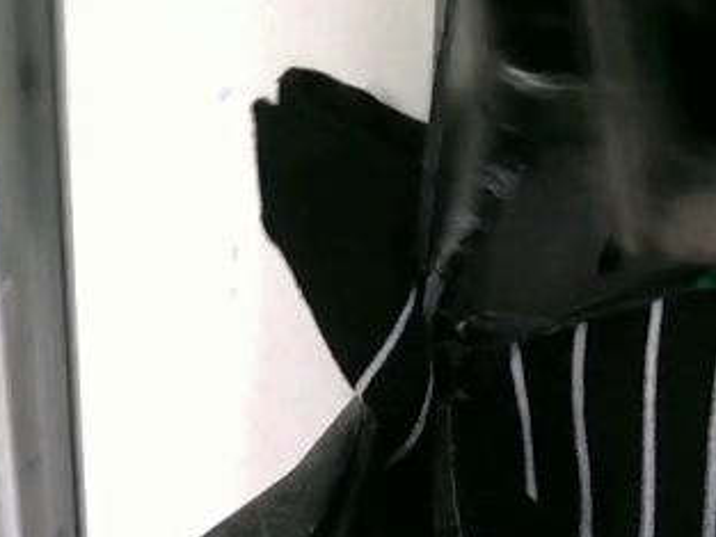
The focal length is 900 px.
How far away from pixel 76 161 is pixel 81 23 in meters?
0.03

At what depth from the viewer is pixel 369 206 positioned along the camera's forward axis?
0.15 m

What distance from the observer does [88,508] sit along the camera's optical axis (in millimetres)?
199

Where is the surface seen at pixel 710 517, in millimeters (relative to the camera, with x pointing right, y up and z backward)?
(63, -45, -154)

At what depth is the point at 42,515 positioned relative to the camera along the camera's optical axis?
0.20 meters

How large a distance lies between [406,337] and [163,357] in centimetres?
5.9

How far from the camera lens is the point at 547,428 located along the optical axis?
0.513 ft

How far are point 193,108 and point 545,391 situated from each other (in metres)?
0.08

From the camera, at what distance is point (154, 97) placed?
0.536 feet

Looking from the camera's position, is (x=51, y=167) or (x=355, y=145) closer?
(x=355, y=145)

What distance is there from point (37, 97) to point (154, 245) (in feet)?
0.11

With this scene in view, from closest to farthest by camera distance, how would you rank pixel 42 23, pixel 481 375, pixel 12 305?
pixel 481 375 → pixel 42 23 → pixel 12 305

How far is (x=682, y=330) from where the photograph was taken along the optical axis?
0.475 feet

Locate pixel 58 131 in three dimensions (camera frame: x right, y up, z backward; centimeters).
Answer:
(-5.5, 2.5, -17.2)

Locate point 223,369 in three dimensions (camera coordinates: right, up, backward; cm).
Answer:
(-2.6, -2.0, -17.7)

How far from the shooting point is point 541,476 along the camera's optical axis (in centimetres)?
15.9

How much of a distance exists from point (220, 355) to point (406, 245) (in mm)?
49

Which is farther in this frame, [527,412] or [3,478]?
[3,478]

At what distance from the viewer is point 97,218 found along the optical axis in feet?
0.57

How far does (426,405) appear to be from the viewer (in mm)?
142

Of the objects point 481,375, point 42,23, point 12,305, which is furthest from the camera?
point 12,305

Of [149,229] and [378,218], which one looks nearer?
[378,218]

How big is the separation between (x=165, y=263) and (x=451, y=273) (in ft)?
0.25
